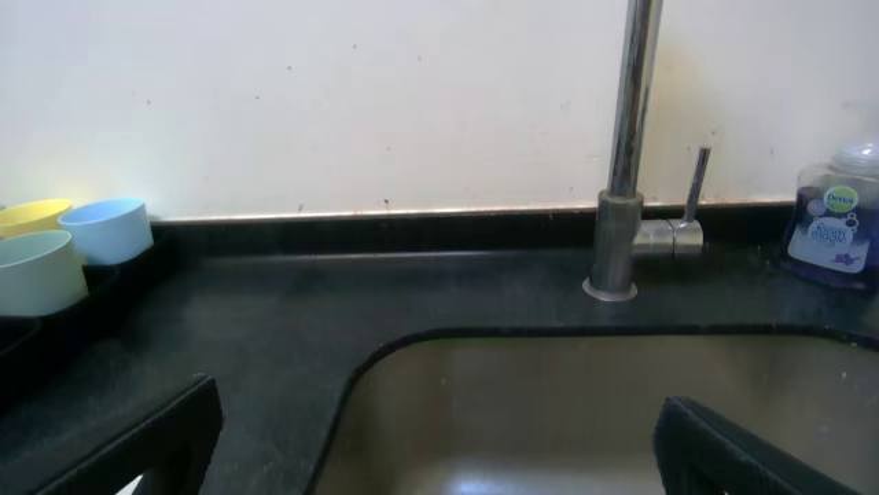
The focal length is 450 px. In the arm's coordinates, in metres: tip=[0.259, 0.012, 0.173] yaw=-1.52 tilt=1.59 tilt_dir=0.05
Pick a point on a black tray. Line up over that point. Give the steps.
Black tray: at (44, 343)
Where the gripper would land: below the image
Gap right in the image ≈ -0.324 m
Gap up in the image ≈ 0.203 m
Image right, in the arm's axes = (cos(yaw), sin(yaw)) = (cos(-1.52), sin(-1.52)) = (0.051, -0.999)
Image up, in the arm's axes = (-sin(yaw), cos(yaw)) = (0.999, 0.051)
Move = gap right × image right + gap up × image up = -0.324 × (0.051, -0.999) + 0.203 × (0.999, 0.051) = (0.186, 0.334) m
Goal = tip + move = (0.259, 0.012) + (0.186, 0.334) = (0.445, 0.346) m
Length of the move = √(0.186² + 0.334²) = 0.382 m
Already lined up (within 0.02 m)? 0.382 ≥ 0.02, so no
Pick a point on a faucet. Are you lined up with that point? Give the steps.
Faucet: at (629, 235)
Where the gripper would land: below the image
Gap right in the image ≈ 0.149 m
Gap up in the image ≈ 0.277 m
Image right, in the arm's axes = (cos(yaw), sin(yaw)) = (cos(-1.52), sin(-1.52)) = (0.051, -0.999)
Image up, in the arm's axes = (-sin(yaw), cos(yaw)) = (0.999, 0.051)
Move = gap right × image right + gap up × image up = 0.149 × (0.051, -0.999) + 0.277 × (0.999, 0.051) = (0.284, -0.135) m
Goal = tip + move = (0.259, 0.012) + (0.284, -0.135) = (0.543, -0.123) m
Length of the move = √(0.284² + (-0.135)²) = 0.314 m
Lined up (within 0.02 m)? 0.314 ≥ 0.02, so no
